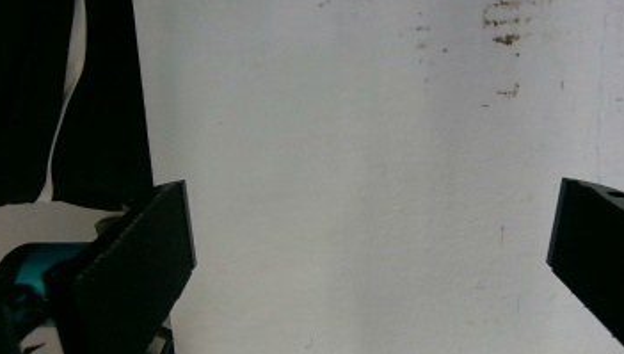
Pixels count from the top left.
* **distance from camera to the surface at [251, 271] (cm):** 27
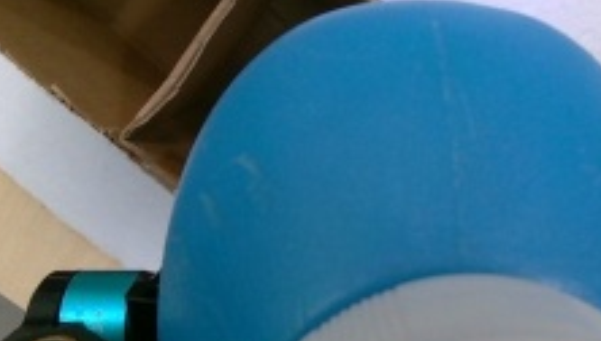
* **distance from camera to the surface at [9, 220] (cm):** 40
